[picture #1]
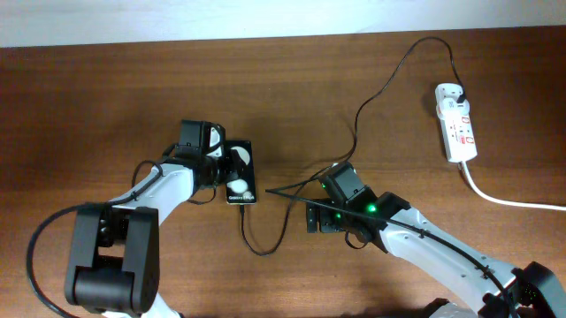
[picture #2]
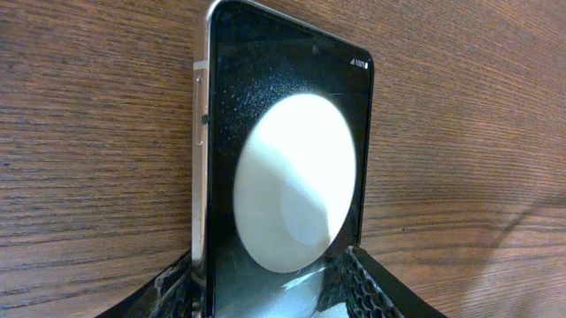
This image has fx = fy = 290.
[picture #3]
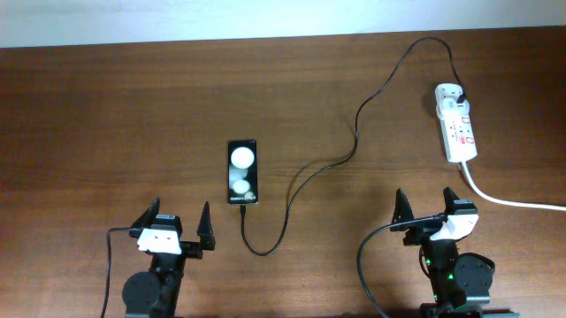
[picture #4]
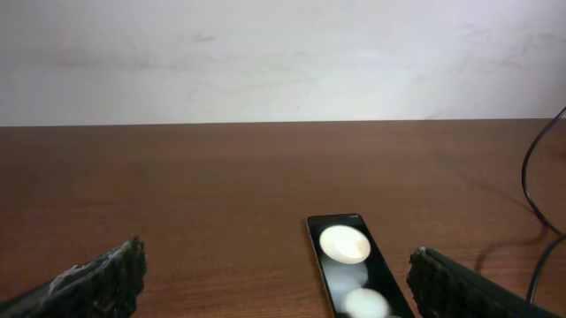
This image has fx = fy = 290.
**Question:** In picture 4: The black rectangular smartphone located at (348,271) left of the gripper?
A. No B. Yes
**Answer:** A

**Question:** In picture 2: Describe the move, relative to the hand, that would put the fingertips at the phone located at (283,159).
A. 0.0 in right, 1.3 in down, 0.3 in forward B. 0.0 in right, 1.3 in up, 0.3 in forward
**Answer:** B

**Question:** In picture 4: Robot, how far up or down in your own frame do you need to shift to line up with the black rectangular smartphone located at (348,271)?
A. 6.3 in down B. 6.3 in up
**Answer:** A

